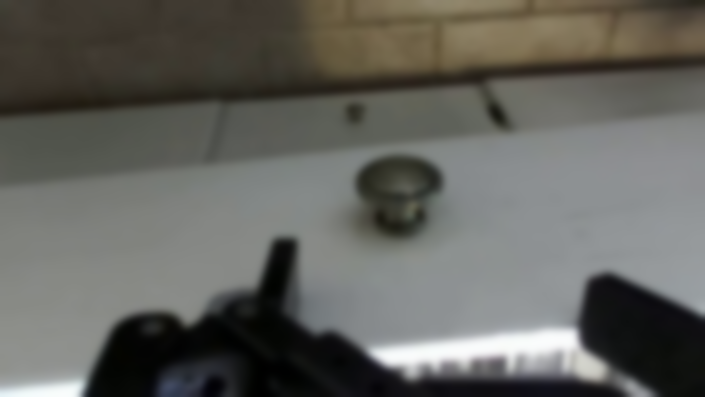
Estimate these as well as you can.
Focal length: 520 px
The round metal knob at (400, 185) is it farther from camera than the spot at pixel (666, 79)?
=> no
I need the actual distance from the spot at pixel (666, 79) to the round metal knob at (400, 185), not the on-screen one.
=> 885 millimeters
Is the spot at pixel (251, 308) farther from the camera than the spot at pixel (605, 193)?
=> no
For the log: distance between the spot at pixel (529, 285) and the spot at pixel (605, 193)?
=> 59 millimeters
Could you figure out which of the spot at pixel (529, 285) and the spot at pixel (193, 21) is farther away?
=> the spot at pixel (193, 21)
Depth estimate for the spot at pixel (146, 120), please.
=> 834 millimeters
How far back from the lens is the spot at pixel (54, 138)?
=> 795 millimeters
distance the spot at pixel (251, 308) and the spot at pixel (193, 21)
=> 831 millimeters
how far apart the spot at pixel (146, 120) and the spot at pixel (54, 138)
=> 138 millimeters
